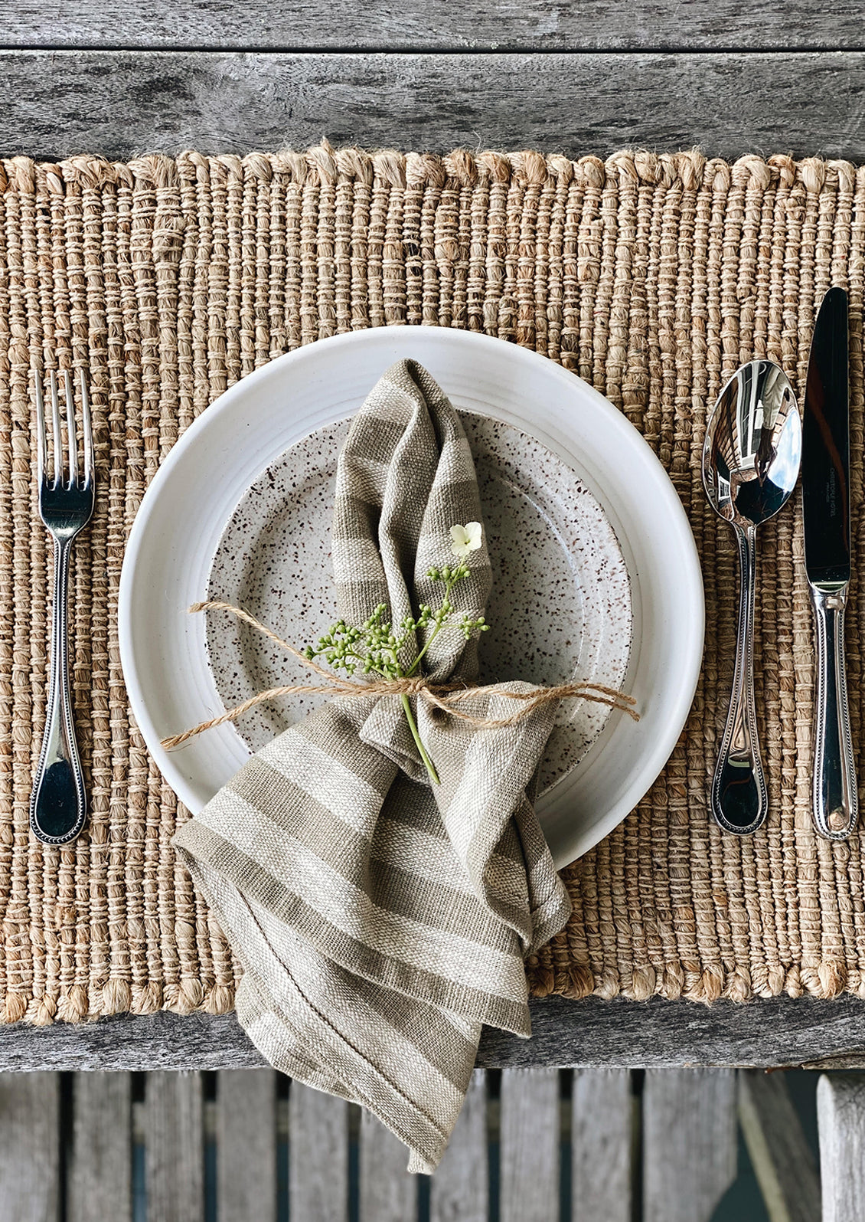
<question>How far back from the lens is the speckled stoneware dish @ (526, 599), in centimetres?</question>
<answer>58.1 centimetres</answer>
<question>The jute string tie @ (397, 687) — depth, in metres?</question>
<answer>0.533 metres</answer>
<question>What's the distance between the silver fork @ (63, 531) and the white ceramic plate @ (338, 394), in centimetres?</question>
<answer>14.2 centimetres</answer>
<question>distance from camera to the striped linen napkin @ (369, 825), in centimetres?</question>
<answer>53.6 centimetres</answer>
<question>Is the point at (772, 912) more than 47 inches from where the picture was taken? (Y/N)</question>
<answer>N</answer>
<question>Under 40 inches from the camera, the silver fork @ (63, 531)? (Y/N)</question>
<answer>Y</answer>
